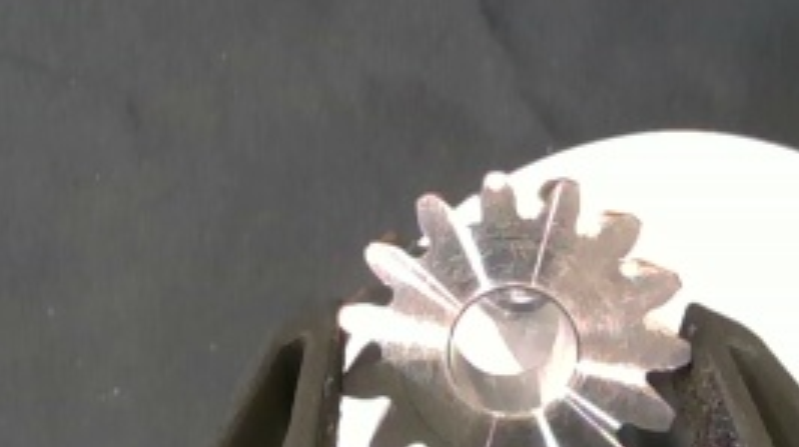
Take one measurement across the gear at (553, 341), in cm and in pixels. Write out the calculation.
Real span ~ 3.4 cm
Endpoints: (362, 358), (667, 331)
Span in pixels = sqrt((667 - 362)**2 + (358 - 331)**2) = 306 px
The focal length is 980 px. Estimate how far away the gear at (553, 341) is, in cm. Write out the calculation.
Distance = focal length * real span / span in pixels = 980 * 3.4 / 306 = 10.9 cm
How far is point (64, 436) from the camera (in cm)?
19.0
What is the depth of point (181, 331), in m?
0.189
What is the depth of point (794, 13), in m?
0.188
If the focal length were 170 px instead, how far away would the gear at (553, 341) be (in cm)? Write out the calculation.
Distance = focal length * real span / span in pixels = 170 * 3.4 / 306 = 1.9 cm
